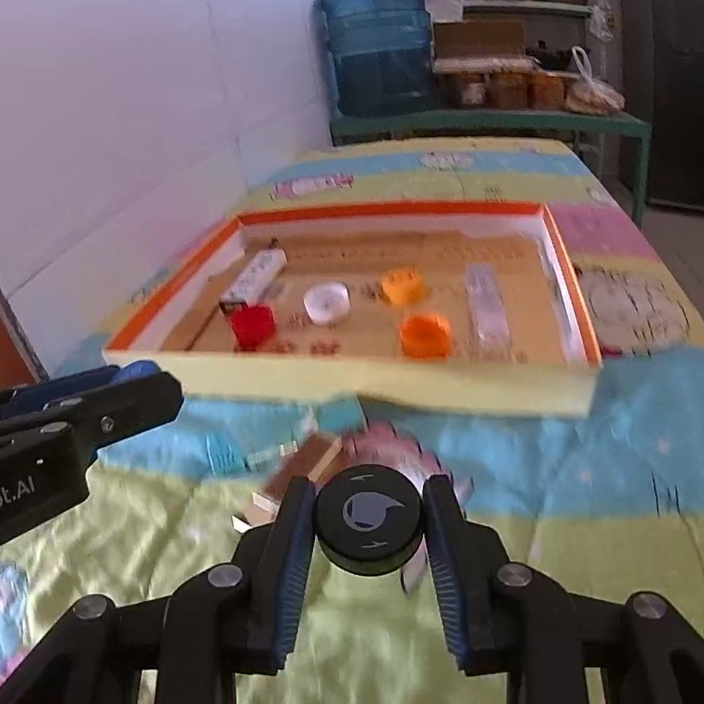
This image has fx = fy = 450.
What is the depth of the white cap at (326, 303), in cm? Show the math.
Actual size ≈ 3.2 cm
Opposite edges: (304, 308), (349, 299)
Size in pixels = √((349 - 304)² + (308 - 299)²) = 46 px
Depth = focal length · actual size / size in pixels = 450 · 3.2 / 46 = 31.3 cm
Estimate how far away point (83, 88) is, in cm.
30.5
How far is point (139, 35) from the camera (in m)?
0.357
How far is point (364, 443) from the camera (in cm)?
22.5
